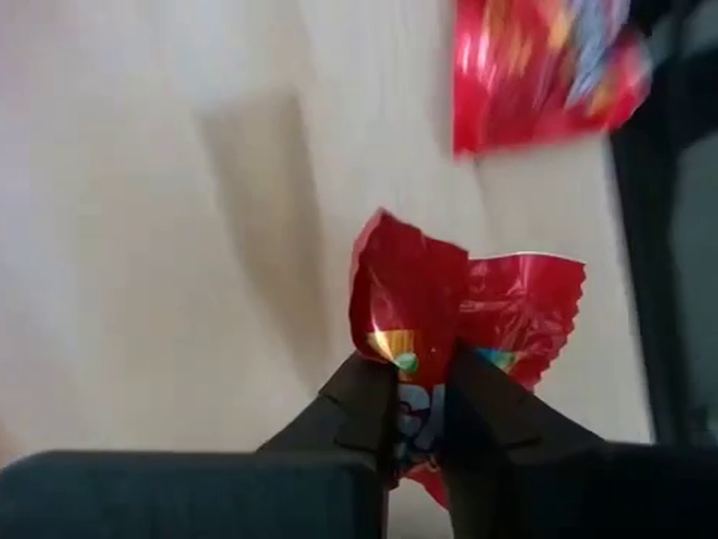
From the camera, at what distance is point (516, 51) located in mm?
147

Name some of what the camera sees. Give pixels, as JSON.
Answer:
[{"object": "crumpled red candy packet", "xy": [462, 321]}]

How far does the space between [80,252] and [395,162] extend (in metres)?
0.099

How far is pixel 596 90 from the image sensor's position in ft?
0.513

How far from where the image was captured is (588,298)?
7.00 inches

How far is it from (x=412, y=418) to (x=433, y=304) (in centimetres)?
2.2

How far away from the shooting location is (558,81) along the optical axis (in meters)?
0.152

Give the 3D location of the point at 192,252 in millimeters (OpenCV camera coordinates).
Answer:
(-51, -5, 149)

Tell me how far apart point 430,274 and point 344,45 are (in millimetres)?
90

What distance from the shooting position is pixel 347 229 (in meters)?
0.157

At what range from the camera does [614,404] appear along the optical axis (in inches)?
7.34

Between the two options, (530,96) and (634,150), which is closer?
(530,96)

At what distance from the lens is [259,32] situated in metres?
0.145

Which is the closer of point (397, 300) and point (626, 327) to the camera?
point (397, 300)

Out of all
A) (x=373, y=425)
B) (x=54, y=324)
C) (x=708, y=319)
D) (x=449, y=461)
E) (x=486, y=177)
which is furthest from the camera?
(x=708, y=319)

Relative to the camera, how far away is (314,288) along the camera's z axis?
15.8 centimetres

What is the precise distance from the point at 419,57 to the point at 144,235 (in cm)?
10.2

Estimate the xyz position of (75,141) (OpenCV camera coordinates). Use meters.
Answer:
(-0.081, -0.036, 0.139)
